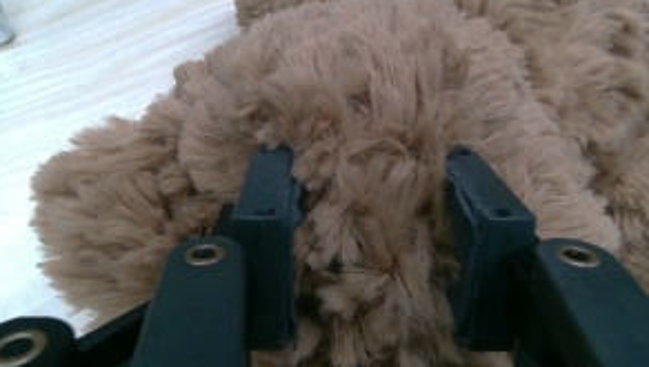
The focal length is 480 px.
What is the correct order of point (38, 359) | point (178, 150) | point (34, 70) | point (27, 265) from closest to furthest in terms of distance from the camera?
point (38, 359) < point (178, 150) < point (27, 265) < point (34, 70)

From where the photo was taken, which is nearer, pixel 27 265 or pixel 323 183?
pixel 323 183

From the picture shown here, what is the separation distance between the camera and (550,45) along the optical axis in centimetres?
12.4

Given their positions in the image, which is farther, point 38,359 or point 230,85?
point 230,85

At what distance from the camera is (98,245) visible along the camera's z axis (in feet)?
0.356

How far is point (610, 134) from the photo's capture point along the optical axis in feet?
0.422

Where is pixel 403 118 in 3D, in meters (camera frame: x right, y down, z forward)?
(0.015, -0.012, 0.092)

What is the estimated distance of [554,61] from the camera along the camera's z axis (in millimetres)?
122

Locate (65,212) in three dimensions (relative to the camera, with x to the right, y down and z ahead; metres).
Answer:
(-0.058, 0.006, 0.108)

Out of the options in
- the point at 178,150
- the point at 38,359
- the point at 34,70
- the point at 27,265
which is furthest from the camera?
the point at 34,70

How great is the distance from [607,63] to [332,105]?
0.275 feet

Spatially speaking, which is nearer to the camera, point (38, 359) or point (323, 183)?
point (38, 359)

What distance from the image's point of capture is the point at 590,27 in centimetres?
12.9

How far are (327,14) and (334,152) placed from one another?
0.118 ft

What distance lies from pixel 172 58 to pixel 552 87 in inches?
7.45

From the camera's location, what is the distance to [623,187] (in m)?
0.156

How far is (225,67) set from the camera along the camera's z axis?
101 mm

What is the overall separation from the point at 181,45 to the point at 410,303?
20.9 centimetres

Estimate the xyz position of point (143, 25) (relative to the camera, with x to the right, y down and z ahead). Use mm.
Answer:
(-97, -85, 253)

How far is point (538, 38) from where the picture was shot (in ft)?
0.409

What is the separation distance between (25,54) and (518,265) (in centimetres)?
25.4

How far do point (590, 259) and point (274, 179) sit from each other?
0.166 ft

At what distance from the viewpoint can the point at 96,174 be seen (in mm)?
109
